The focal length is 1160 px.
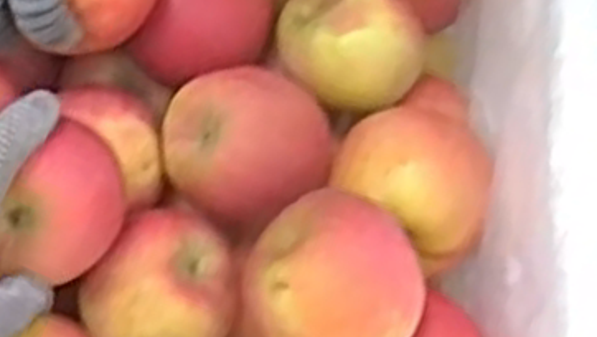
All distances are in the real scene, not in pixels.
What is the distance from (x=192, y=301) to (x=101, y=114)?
10.2cm

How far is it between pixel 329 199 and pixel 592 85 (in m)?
0.117

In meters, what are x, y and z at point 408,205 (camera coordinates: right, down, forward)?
(0.048, 0.016, 0.522)

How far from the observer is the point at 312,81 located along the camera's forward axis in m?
0.564

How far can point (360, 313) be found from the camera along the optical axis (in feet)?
1.580

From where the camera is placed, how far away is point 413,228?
526mm

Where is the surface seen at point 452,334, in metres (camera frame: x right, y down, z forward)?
(0.069, 0.075, 0.532)

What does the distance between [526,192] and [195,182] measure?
0.153 meters

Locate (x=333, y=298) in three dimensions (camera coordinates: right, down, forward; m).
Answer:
(0.014, 0.053, 0.479)

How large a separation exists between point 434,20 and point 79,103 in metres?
0.198

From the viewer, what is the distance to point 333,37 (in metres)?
0.560

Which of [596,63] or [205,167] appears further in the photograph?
[205,167]

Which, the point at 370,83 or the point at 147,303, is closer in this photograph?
the point at 147,303

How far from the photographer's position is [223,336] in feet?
1.802

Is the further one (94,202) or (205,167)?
(205,167)

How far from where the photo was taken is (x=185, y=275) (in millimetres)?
528

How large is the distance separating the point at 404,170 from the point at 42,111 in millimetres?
165

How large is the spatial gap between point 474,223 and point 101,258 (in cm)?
16.9

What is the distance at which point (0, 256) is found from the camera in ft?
1.582

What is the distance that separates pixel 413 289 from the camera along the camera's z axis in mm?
498

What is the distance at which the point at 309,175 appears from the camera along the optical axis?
21.26 inches
